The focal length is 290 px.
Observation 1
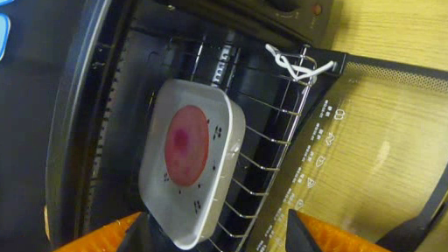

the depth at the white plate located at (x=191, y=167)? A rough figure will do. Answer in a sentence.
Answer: From where the picture was taken, the white plate located at (x=191, y=167) is about 227mm away.
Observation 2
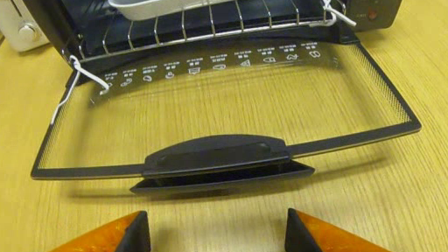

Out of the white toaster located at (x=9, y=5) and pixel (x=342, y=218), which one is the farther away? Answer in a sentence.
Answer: For the white toaster located at (x=9, y=5) versus pixel (x=342, y=218), the deeper object is the white toaster located at (x=9, y=5).
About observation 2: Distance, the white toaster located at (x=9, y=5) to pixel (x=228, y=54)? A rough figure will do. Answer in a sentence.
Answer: The white toaster located at (x=9, y=5) and pixel (x=228, y=54) sit about 280mm from each other.
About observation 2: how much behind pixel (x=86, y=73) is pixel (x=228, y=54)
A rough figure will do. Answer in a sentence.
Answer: Subtracting the depth of pixel (x=86, y=73) from that of pixel (x=228, y=54) gives 44mm.
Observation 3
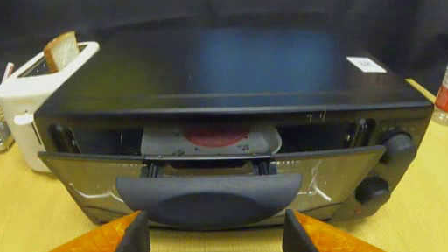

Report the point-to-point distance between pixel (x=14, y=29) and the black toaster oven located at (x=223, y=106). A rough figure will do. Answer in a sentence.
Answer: The vector from pixel (x=14, y=29) to the black toaster oven located at (x=223, y=106) has a length of 709mm.
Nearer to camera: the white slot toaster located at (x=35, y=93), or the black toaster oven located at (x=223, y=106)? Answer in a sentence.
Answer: In this photo, of the white slot toaster located at (x=35, y=93) and the black toaster oven located at (x=223, y=106), the one closer to the camera is the black toaster oven.
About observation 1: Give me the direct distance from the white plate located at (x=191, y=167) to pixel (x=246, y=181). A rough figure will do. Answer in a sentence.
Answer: distance from the white plate located at (x=191, y=167) to pixel (x=246, y=181) is roughly 50mm
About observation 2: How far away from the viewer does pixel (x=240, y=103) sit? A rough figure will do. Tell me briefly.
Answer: Along the camera's viewing axis, pixel (x=240, y=103) is 223mm out.
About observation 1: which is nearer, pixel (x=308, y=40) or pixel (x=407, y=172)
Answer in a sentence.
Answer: Of pixel (x=308, y=40) and pixel (x=407, y=172), the camera is closer to pixel (x=407, y=172).
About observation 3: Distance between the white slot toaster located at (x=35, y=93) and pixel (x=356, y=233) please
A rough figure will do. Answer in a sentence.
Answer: Measured point to point, the white slot toaster located at (x=35, y=93) and pixel (x=356, y=233) are 397mm apart.
